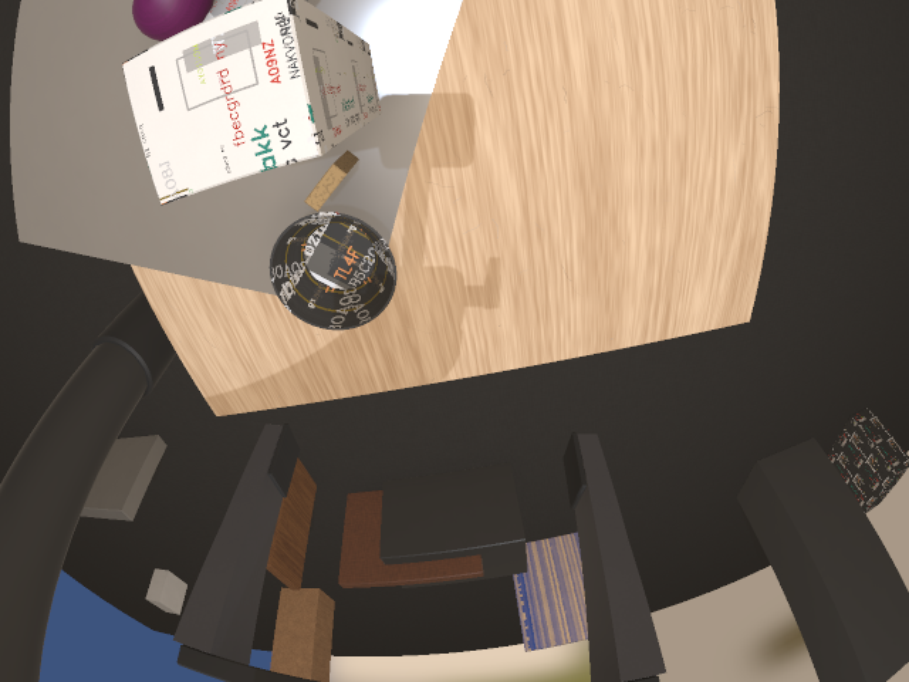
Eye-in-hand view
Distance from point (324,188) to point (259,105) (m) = 0.149
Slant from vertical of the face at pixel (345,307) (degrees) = 29
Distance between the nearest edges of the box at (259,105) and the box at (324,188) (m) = 0.022
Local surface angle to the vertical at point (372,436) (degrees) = 90
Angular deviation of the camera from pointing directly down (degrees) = 35
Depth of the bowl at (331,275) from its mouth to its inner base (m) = 0.034
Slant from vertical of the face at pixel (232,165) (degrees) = 90
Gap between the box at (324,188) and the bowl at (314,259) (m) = 0.005
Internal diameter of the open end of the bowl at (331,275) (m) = 0.094
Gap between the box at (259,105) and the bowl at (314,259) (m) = 0.056
